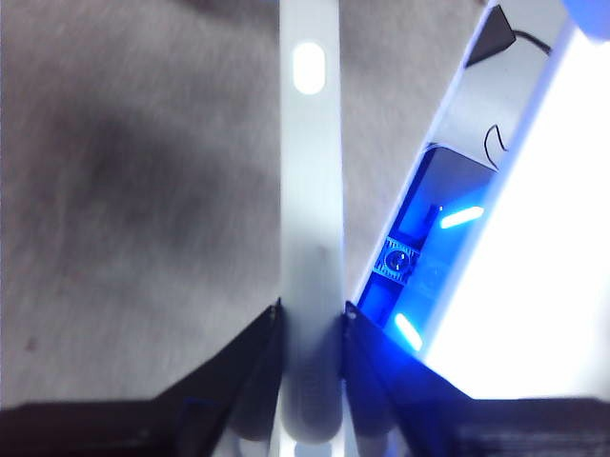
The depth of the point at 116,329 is 24.0 centimetres.
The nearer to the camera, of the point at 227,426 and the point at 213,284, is the point at 227,426.
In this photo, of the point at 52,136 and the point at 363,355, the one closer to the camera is the point at 363,355.
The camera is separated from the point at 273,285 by 24.5 centimetres.
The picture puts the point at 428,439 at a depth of 6.3 centimetres.
